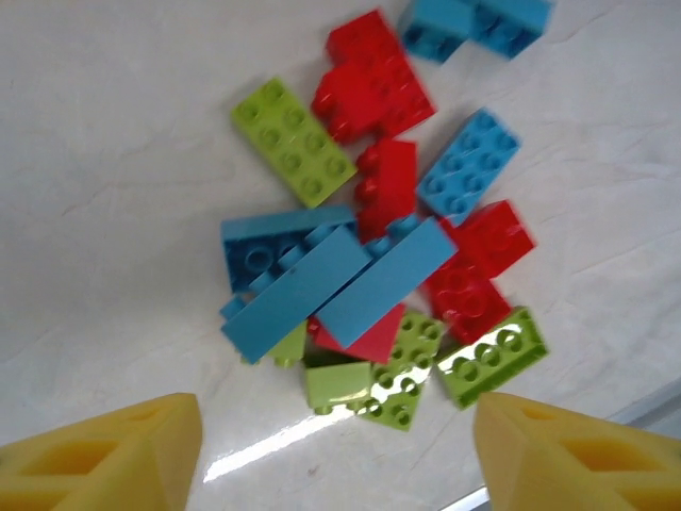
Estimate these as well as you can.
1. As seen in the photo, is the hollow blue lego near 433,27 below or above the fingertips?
Above.
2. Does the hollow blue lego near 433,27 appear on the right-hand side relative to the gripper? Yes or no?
Yes.
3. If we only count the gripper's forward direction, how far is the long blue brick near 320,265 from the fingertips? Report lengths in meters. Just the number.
0.080
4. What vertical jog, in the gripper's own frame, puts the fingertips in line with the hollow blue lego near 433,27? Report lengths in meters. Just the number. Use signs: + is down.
-0.085
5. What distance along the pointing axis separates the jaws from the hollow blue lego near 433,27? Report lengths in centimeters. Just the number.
17.5
